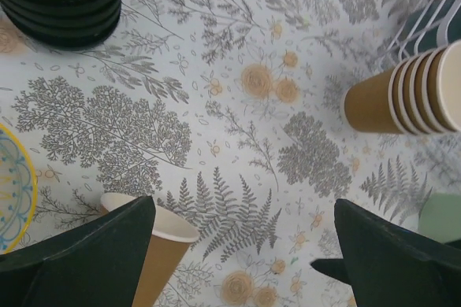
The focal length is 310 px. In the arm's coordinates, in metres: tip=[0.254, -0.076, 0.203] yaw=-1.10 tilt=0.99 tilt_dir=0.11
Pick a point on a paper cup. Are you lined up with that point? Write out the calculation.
Paper cup: at (459, 75)
Spot straight below the gripper: (158, 189)
Error right in the image ≈ 0.245 m
Error up in the image ≈ 0.112 m
Image right, in the arm's axes = (cos(yaw), sin(yaw)) = (cos(-1.10), sin(-1.10)) = (0.454, -0.891)
Image up, in the arm's axes = (-sin(yaw), cos(yaw)) = (0.891, 0.454)
Move = error right · image right + error up · image up = 0.245 · (0.454, -0.891) + 0.112 · (0.891, 0.454) = (0.211, -0.167) m
New position = tip + move = (0.254, -0.076) + (0.211, -0.167) = (0.465, -0.243) m
Length of the move = √(0.211² + (-0.167)²) = 0.269 m
Lined up (within 0.02 m)? 0.269 ≥ 0.02, so no
